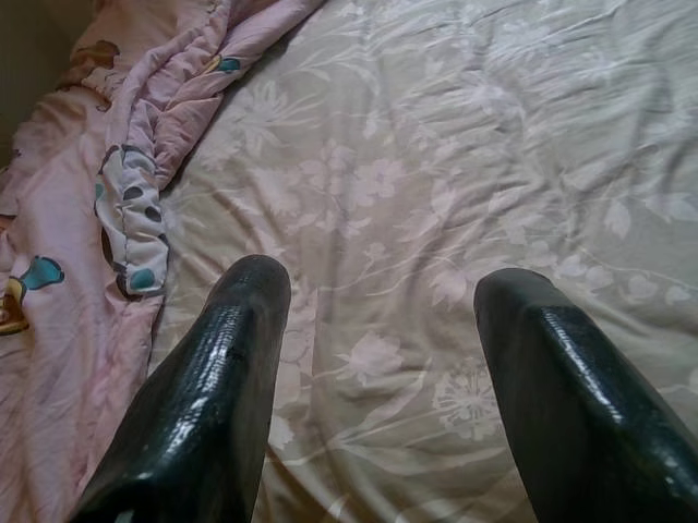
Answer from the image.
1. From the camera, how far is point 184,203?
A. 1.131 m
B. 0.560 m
B
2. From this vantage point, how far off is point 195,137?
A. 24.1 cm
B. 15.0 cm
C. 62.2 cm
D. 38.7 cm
C
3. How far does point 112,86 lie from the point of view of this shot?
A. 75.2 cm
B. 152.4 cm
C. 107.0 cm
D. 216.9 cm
A
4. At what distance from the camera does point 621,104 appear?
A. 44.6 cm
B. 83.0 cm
A
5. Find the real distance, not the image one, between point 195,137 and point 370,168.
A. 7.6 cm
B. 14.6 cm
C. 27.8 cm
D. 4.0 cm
C
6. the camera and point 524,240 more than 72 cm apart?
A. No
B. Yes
A
